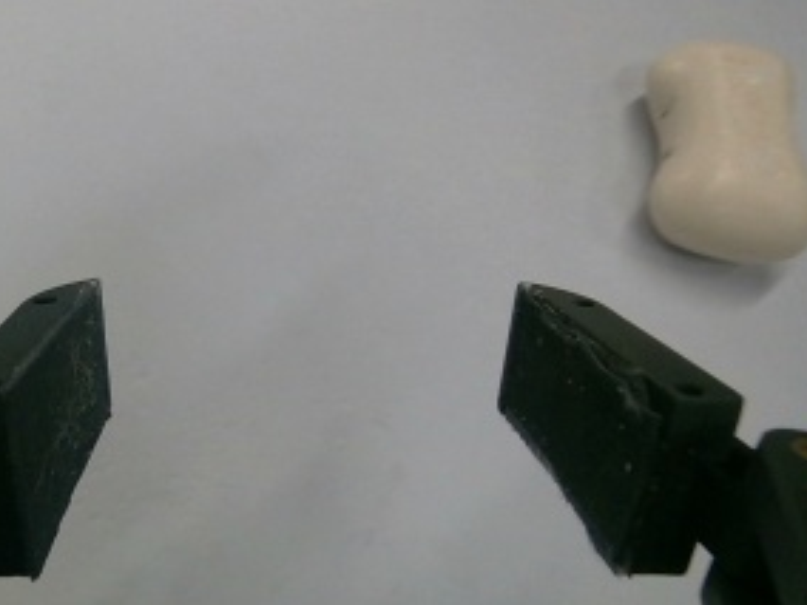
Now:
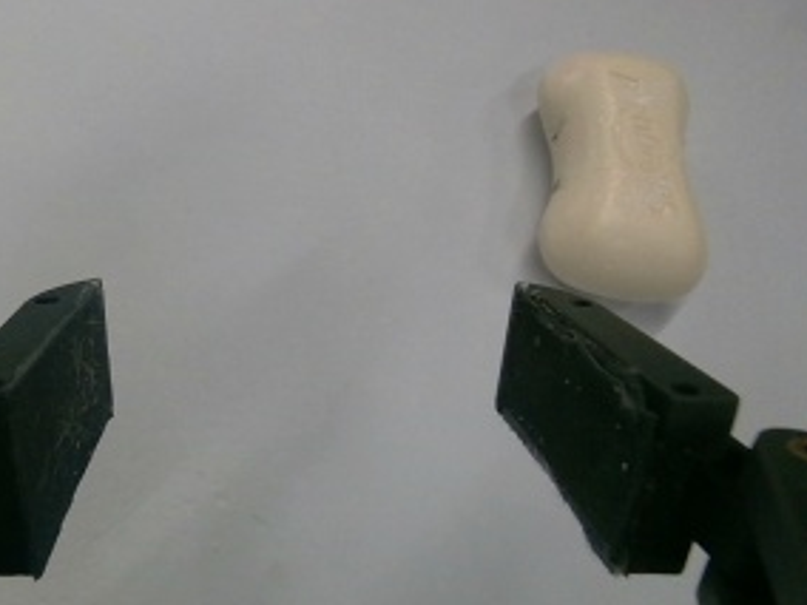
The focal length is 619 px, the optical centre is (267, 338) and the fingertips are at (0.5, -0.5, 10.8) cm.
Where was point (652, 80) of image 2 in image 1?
[761, 64]
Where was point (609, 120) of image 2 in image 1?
[723, 96]
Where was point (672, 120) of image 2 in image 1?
[781, 97]
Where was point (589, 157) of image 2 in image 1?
[703, 128]
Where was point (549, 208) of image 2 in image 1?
[660, 174]
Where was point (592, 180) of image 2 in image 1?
[706, 147]
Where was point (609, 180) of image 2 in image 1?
[724, 146]
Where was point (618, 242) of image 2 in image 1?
[732, 201]
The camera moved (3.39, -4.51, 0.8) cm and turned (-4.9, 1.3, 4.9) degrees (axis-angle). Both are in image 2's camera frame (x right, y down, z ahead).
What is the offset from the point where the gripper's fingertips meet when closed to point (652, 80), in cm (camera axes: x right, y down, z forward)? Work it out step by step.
Same point in image 1: (761, 64)
Lens distortion: small
Without the rotation = (761, 64) rotated by (4.9, -1.3, -4.9) degrees = (732, -39)
Parallax in y = -39 - 80 = -119 px
Pixels from centre = -39 - 338 = -377 px
Depth = (focal length × move down - pixels from centre × move ahead) / parallax = (619 × (-4.51) - (-377) × 0.8) / (-119) = (-2791.69 - (-301.6)) / (-119) = -2490.09 / (-119) = 20.9 cm
Right of the camera = (x - centre x) × depth / focal length = (652 - 267) × 20.9 / 619 = 13.0 cm
Down from the camera = (y - centre y) × depth / focal length = (80 - 338) × 20.9 / 619 = -8.7 cm
From the fingertips = (right, down, depth) - fingertips = (13.0, -8.7, 20.9) - (0.5, -0.5, 10.8) = (12.5, -8.2, 10.1) cm
If I closed now, would that point be between the fingertips? no
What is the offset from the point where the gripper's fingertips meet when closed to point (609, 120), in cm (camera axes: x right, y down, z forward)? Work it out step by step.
Same point in image 1: (723, 96)
Lens distortion: small
Without the rotation = (723, 96) rotated by (4.9, -1.3, -4.9) degrees = (695, -2)
Parallax in y = -2 - 120 = -122 px
Pixels from centre = -2 - 338 = -340 px
Depth = (focal length × move down - pixels from centre × move ahead) / parallax = (619 × (-4.51) - (-340) × 0.8) / (-122) = (-2791.69 - (-272)) / (-122) = -2519.69 / (-122) = 20.7 cm
Right of the camera ≈ 11.6 cm
Down from the camera ≈ -7.4 cm
From the fingertips = (right, down, depth) - fingertips = (11.6, -7.4, 20.7) - (0.5, -0.5, 10.8) = (11.1, -6.9, 9.9) cm
If I closed now, would that point be between the fingertips? no
